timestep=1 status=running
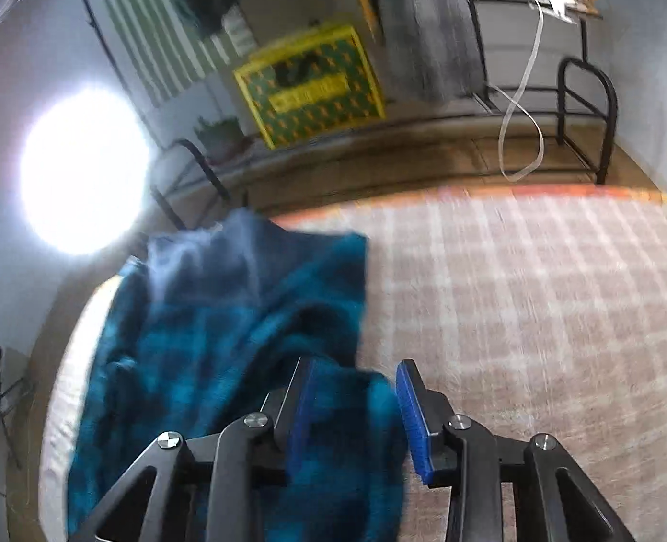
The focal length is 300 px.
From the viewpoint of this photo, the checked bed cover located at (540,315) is 18.5 cm away.
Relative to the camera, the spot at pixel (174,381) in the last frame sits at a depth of 25.2 cm.
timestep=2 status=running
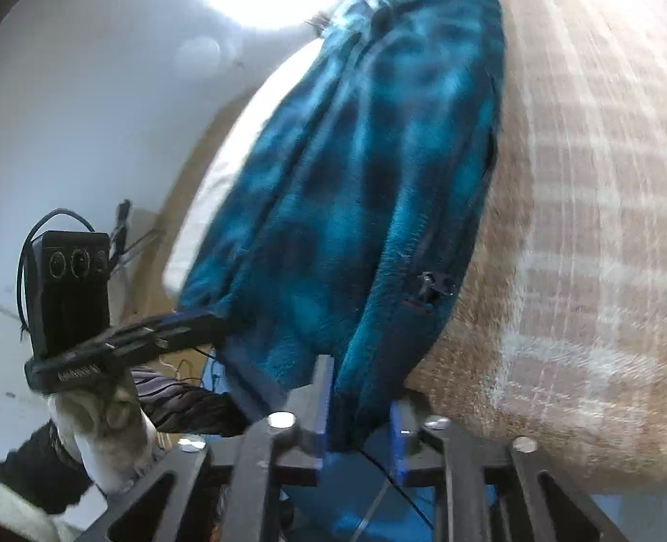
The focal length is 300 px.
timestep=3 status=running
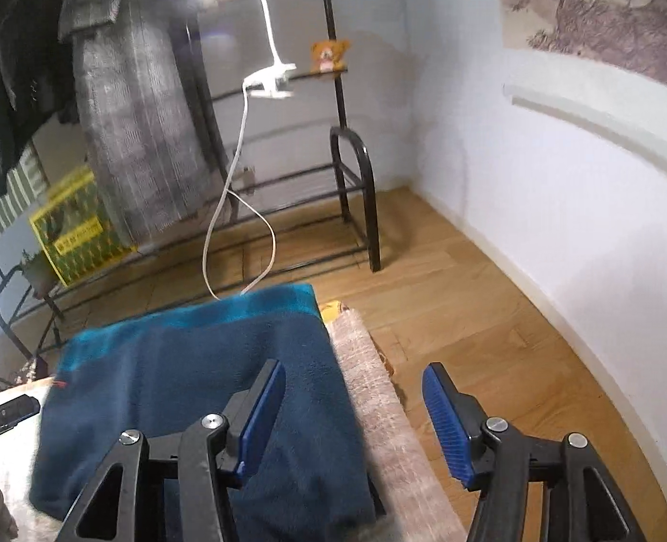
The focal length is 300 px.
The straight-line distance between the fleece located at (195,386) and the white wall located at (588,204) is 68.7 cm.
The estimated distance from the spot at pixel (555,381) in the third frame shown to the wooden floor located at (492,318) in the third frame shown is 23.2 cm.
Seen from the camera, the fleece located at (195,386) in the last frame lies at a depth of 17.1 cm.
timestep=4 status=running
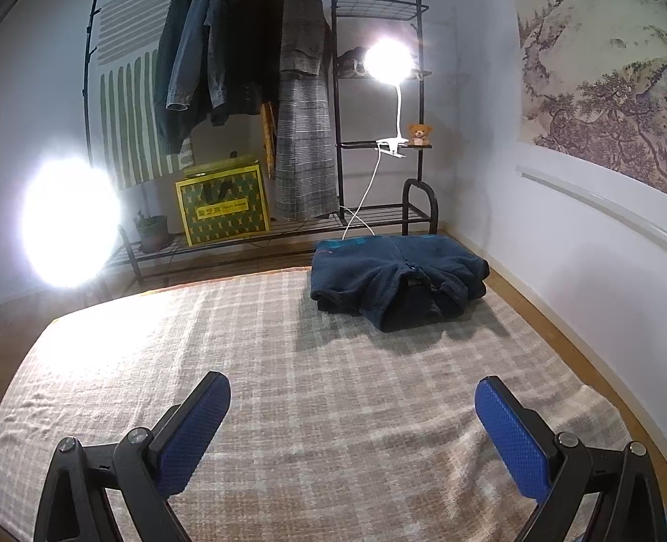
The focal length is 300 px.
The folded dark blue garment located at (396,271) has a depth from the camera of 47.9 cm.
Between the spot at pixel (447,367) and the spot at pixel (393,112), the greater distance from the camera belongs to the spot at pixel (393,112).
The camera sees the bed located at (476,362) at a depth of 38.5 cm.
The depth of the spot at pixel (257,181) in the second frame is 18.6 cm.
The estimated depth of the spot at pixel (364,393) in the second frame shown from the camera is 9.2 cm.
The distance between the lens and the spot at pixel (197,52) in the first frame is 61.1 cm.
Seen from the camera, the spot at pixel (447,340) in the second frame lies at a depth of 13.5 cm.
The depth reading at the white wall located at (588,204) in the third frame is 41.6 cm.
